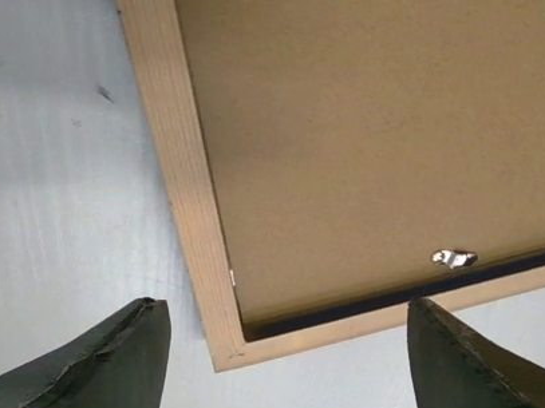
The camera's distance to the spot at pixel (x=209, y=312) comes out to 0.226 m.
Of the spot at pixel (x=188, y=27) and the spot at pixel (x=461, y=297), the more distant from the viewpoint is the spot at pixel (x=461, y=297).
Judging by eye, the spot at pixel (x=79, y=249) is 0.215 m from the camera.
Of the spot at pixel (x=263, y=373) and the spot at pixel (x=154, y=123), the one sitting further away is the spot at pixel (x=263, y=373).
